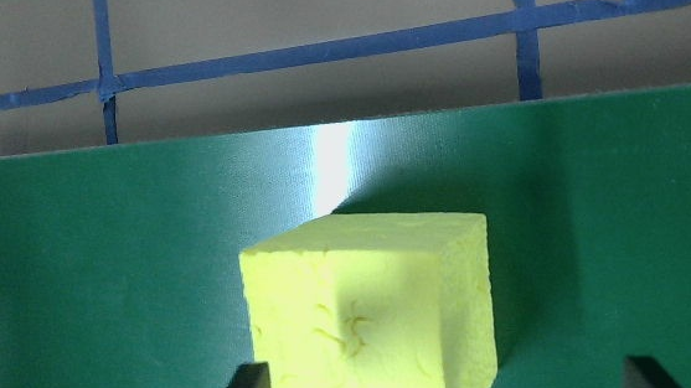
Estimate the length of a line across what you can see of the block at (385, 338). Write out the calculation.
Real size ≈ 8.0 cm
Endpoints: (252, 341), (494, 336)
Size in pixels = √((494 − 252)² + (341 − 336)²) = 242 px
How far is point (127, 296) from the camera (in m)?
0.256
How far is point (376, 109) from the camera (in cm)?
28.7
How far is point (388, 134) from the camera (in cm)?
21.1
